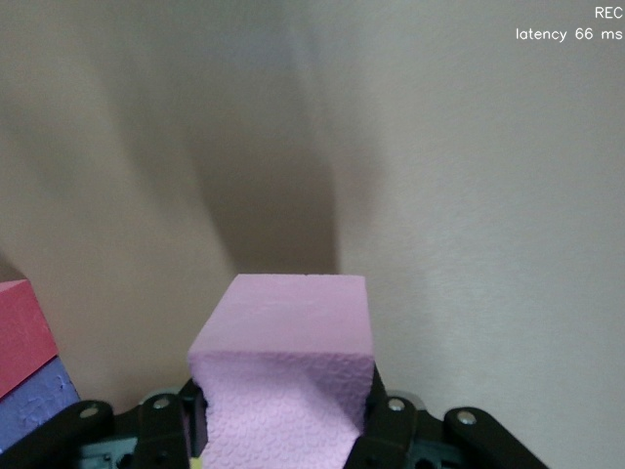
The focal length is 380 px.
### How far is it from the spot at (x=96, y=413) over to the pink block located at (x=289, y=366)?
roughly 2.2 in

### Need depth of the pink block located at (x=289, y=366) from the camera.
roughly 4.7 in

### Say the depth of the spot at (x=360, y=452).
roughly 3.4 in

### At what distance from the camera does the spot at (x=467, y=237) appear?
roughly 8.5 in

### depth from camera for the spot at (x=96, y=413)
roughly 4.2 in

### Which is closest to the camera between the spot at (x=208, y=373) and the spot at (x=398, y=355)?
the spot at (x=208, y=373)

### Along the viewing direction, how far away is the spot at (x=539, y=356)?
roughly 9.1 in

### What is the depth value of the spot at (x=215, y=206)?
roughly 9.1 in

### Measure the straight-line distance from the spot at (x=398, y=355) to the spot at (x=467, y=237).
roughly 3.4 in

